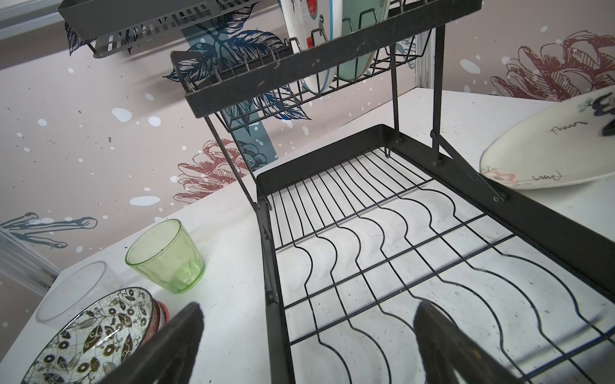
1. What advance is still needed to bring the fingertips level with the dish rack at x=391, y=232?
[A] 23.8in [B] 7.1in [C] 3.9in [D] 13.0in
B
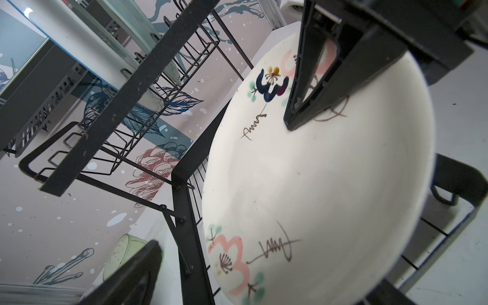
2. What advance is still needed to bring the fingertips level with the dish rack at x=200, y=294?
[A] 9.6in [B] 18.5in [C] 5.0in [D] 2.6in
D
